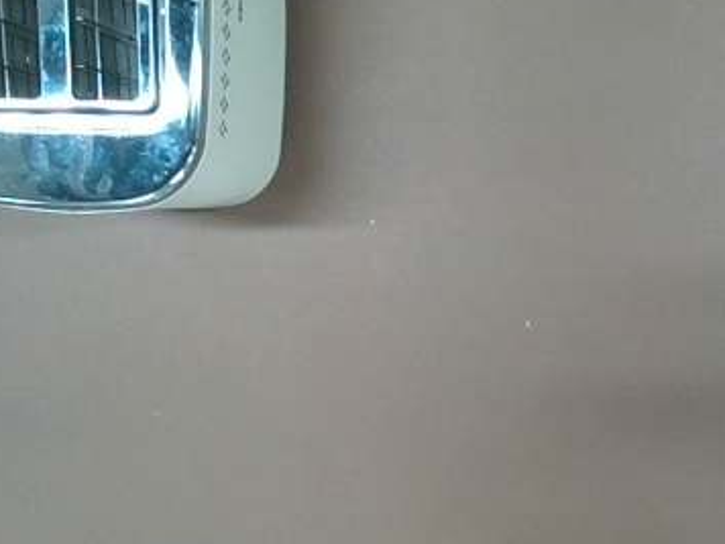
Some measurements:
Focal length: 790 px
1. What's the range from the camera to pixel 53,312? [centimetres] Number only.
65.2
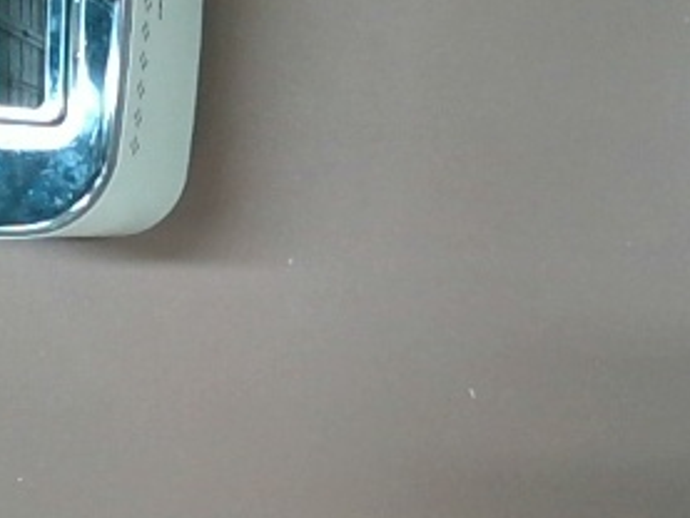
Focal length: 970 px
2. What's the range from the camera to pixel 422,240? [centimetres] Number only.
60.5
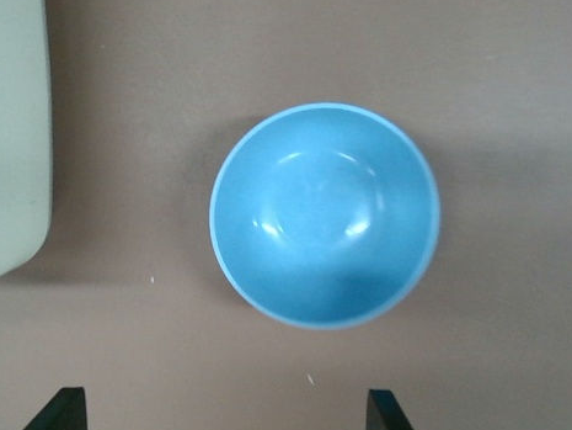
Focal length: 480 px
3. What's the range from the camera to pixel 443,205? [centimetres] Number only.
34.7
